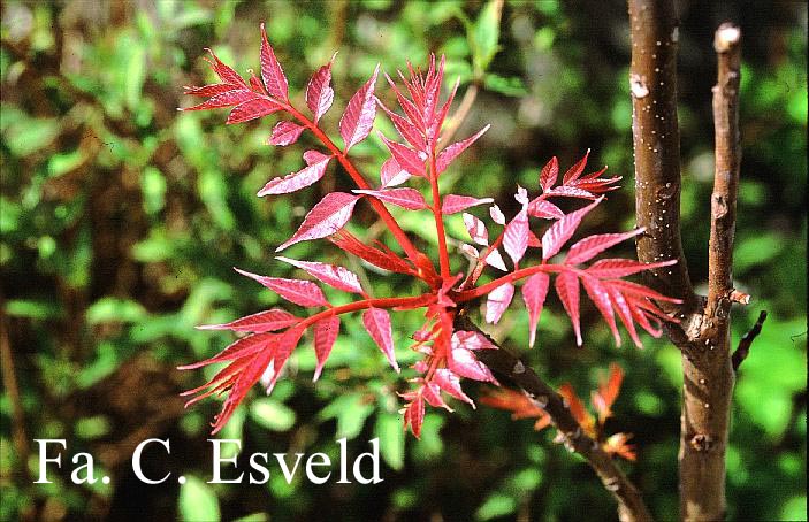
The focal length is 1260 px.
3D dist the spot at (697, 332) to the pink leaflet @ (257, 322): 9.0 inches
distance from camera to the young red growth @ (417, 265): 24.1 inches
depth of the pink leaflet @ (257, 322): 22.5 inches
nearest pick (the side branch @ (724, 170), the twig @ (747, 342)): the side branch
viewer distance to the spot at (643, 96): 23.2 inches
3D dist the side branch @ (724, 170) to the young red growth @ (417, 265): 6.0 inches
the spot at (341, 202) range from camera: 23.8 inches
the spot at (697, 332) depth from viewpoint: 25.3 inches
